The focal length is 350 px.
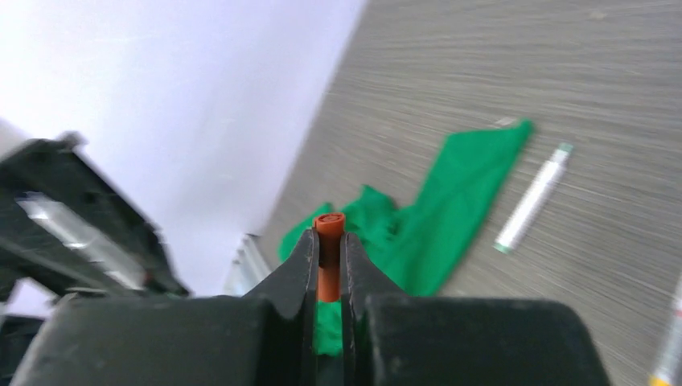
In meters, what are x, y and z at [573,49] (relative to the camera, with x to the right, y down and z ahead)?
(0.230, -0.143, 0.333)

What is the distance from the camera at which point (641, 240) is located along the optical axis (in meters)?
0.252

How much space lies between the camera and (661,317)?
232mm

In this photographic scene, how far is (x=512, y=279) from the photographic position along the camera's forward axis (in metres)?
0.316

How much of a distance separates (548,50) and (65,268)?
17.46 inches

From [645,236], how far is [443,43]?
1.128 ft

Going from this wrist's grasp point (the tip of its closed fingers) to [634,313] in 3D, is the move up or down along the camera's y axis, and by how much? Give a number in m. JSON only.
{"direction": "down", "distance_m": 0.064}

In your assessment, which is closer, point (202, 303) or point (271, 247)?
point (202, 303)

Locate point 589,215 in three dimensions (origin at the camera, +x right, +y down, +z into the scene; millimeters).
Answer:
(207, 15, 283)

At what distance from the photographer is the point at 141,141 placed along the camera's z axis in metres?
0.646

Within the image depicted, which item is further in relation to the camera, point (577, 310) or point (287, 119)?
point (287, 119)

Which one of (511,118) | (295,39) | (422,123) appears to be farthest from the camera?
(295,39)

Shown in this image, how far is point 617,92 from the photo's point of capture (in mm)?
292

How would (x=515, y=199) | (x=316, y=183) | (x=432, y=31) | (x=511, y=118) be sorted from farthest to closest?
(x=316, y=183), (x=432, y=31), (x=511, y=118), (x=515, y=199)

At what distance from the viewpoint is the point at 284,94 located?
74.2 centimetres

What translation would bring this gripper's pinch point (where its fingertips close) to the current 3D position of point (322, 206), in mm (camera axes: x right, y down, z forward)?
(-21, -3, 446)

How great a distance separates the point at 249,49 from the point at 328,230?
2.123 ft

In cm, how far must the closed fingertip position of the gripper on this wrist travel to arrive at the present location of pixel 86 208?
15.3

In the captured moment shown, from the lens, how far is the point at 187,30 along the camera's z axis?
620mm

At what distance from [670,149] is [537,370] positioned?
32.4 centimetres

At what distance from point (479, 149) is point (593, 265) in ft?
0.512

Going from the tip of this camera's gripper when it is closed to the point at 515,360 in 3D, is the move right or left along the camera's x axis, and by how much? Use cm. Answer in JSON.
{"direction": "right", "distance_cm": 1.9}

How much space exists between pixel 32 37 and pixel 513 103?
2.257ft

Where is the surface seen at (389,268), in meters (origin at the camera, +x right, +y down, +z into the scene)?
(0.058, 0.079, 0.384)

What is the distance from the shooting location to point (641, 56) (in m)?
0.286

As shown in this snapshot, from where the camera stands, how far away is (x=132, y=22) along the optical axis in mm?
577

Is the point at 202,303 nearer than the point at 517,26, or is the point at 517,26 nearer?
the point at 202,303
